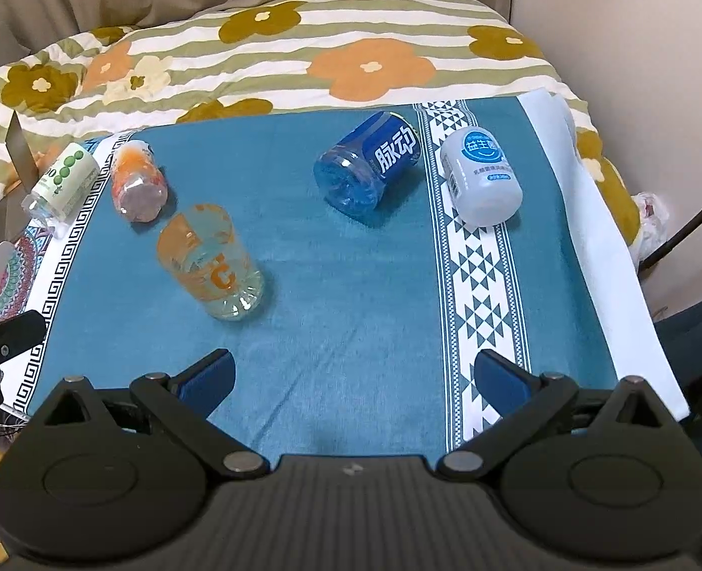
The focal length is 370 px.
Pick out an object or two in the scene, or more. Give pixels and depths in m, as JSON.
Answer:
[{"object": "green-dotted white cup", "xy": [60, 186], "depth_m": 0.335}, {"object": "orange cup", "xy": [138, 186], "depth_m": 0.313}, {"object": "blue cup", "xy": [369, 166], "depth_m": 0.294}]

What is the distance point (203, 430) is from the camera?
0.222ft

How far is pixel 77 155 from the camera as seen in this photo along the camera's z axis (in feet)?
1.144

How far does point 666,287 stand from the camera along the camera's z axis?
2.051 ft

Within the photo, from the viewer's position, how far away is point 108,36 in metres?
1.044

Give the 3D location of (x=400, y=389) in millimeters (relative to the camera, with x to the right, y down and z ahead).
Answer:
(36, 77, 267)

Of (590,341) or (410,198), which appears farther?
(410,198)

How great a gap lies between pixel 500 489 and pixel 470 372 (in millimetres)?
231

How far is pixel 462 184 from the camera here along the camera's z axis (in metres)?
0.294

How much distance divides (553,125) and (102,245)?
527 mm

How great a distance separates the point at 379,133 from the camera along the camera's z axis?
1.002 feet

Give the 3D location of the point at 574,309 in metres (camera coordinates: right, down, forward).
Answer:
(0.192, 0.023, 0.281)

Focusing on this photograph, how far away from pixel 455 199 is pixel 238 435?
25.9 centimetres

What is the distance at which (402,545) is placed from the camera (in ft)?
0.133

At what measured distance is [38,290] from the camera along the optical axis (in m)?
0.326

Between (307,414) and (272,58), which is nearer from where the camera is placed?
(307,414)

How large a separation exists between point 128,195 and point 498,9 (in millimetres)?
1432
